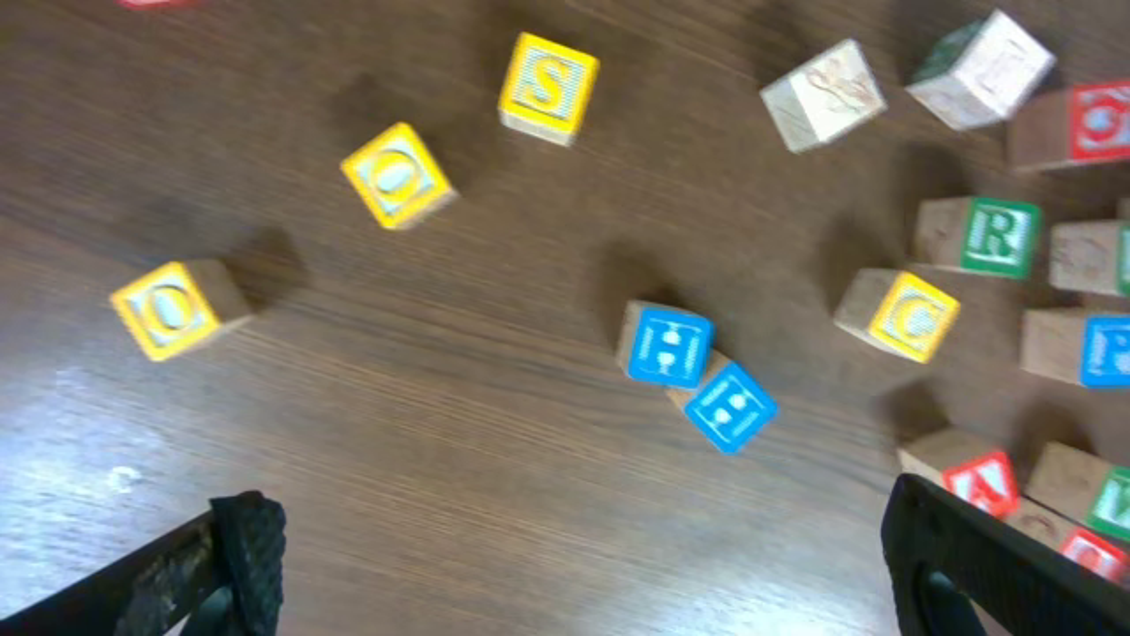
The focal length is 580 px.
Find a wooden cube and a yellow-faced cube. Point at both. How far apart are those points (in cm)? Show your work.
Wooden cube: at (182, 306), depth ~ 22.3 cm
Yellow-faced cube: at (551, 76), depth ~ 22.0 cm
Offset across the image ~ 17.0 cm
Depth offset = 22.3 - 22.0 = 0.3 cm
Distance = sqrt(offset across the image**2 + depth offset**2) = sqrt(17.0**2 + 0.3**2) = 17.0 cm
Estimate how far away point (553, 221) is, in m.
0.258
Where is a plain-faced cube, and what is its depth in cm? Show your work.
Pixel: (982, 71)
Edge pixels: (943, 41), (1018, 105)
Size in the image = sqrt((1018 - 943)**2 + (105 - 41)**2) = 99 px
Actual size ~ 4.2 cm
Distance from the camera = focal length * actual size / size in the image = 580 * 4.2 / 99 = 24.6 cm
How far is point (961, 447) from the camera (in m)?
0.264
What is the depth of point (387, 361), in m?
0.262
